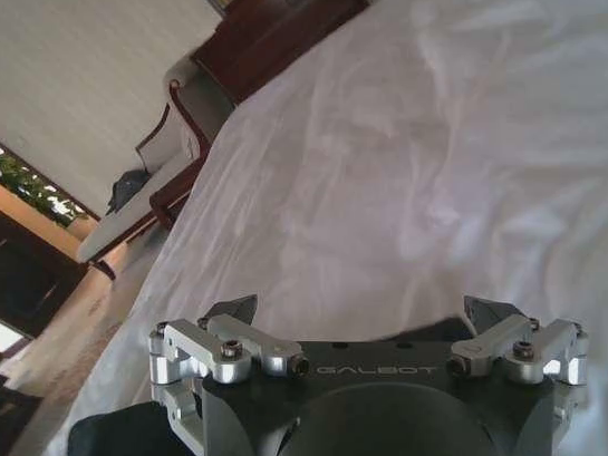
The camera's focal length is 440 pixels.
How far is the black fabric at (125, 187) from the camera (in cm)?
389.1
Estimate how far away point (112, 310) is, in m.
3.182
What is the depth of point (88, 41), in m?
3.353
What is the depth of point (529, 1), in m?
0.590
